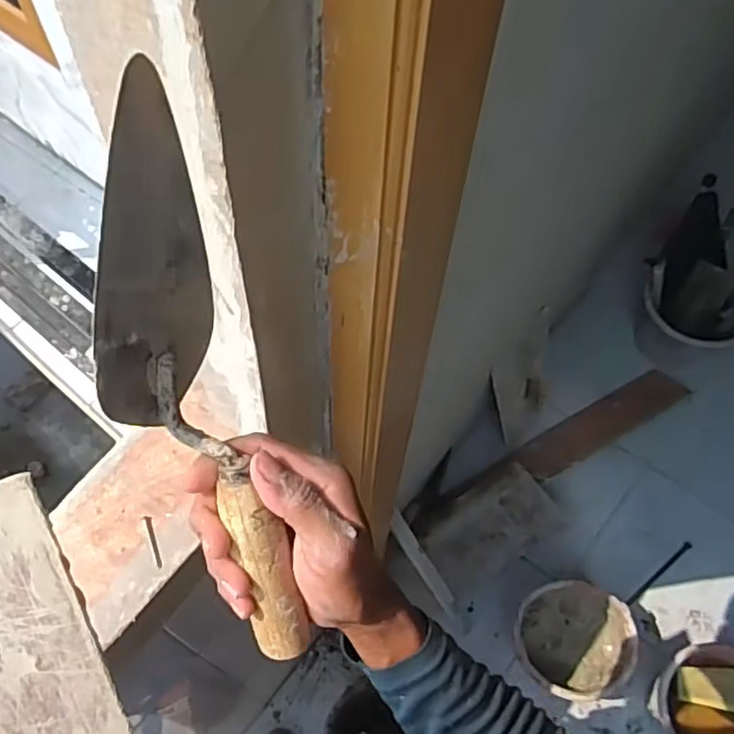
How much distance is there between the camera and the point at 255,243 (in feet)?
1.474

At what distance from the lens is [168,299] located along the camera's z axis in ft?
1.051

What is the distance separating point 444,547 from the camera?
1529 millimetres

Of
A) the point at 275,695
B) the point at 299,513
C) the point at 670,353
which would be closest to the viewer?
the point at 299,513

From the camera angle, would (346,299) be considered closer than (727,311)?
Yes

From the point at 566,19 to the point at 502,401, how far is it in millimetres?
850

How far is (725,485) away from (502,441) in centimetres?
51.8

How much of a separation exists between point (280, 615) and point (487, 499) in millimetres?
1328

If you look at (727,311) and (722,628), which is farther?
(727,311)

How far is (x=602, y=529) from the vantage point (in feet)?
5.404

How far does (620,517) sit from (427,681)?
137.9cm

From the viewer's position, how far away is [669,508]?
1.596m

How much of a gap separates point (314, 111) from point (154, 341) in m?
0.147

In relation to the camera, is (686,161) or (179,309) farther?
(686,161)

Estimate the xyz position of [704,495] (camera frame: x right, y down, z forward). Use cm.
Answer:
(77.8, 31.4, 162.7)

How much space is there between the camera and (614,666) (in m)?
1.305

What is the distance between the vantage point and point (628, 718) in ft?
4.428

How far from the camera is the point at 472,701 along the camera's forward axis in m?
0.394

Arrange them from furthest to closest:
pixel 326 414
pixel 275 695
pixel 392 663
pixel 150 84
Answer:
pixel 275 695
pixel 326 414
pixel 392 663
pixel 150 84

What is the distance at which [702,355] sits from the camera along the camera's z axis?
5.697 feet

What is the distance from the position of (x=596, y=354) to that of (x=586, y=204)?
0.505 metres

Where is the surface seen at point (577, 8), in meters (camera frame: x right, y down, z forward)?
(0.231, -0.396, 0.865)

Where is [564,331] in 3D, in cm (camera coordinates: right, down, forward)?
(51.1, -7.6, 187.4)
